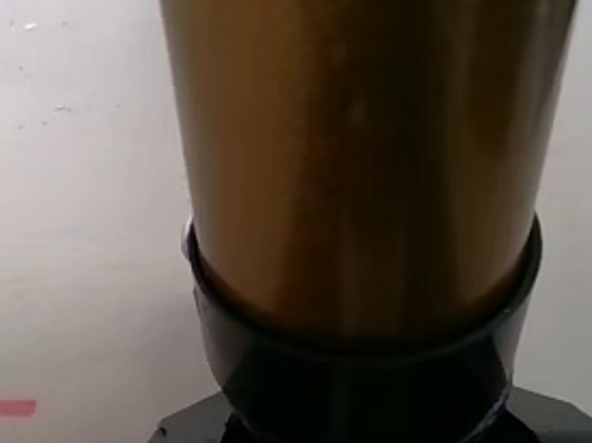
closer to camera: the surface at (x=418, y=297) or the surface at (x=76, y=207)?
=> The surface at (x=418, y=297) is the nearer one.
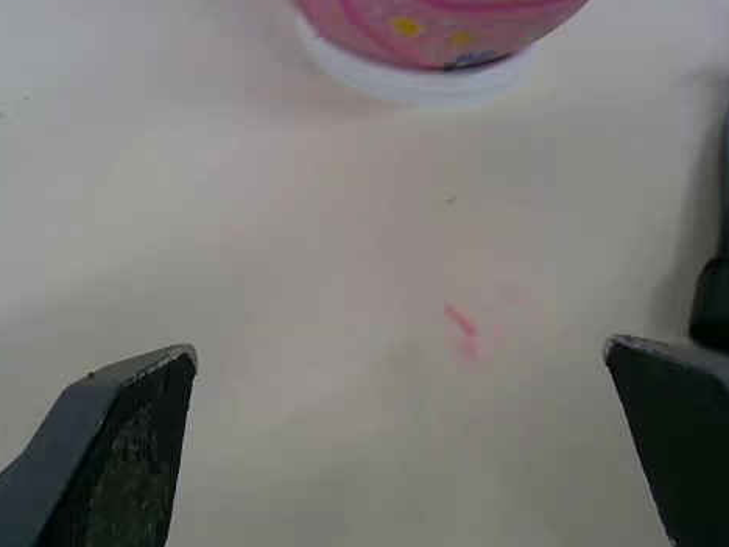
closer to camera: the surface at (x=355, y=474) or the surface at (x=507, y=66)?
=> The surface at (x=355, y=474) is the nearer one.
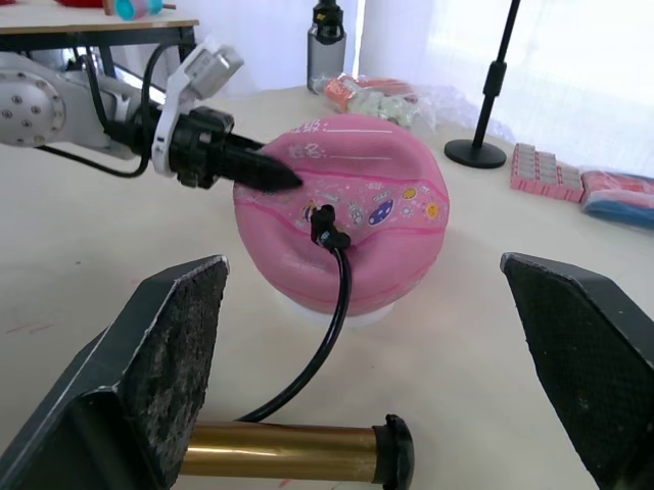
closer to camera: the surface at (x=617, y=316) or the surface at (x=324, y=143)?
=> The surface at (x=617, y=316) is the nearer one.
